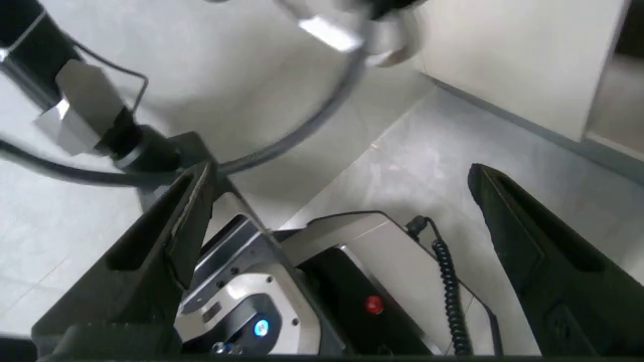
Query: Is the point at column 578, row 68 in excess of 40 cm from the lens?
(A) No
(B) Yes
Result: B
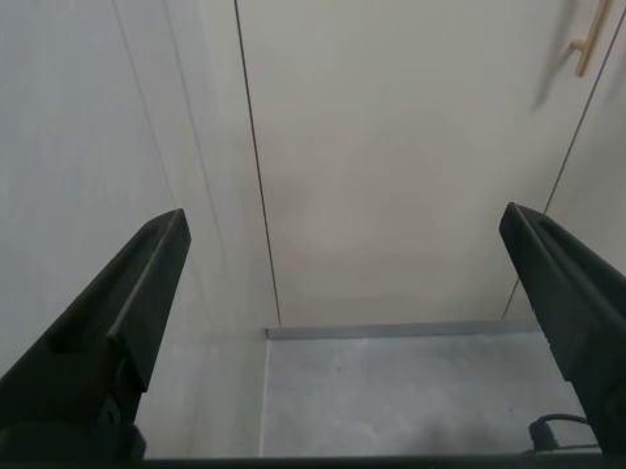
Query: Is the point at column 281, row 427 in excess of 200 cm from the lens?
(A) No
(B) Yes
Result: A
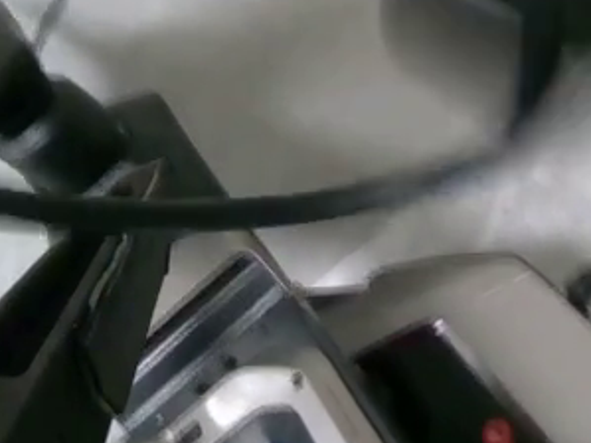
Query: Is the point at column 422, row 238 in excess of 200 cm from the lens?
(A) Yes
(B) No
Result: B
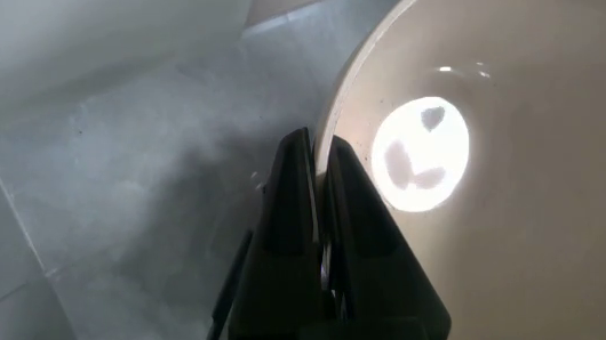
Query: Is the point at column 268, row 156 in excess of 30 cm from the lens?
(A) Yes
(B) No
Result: A
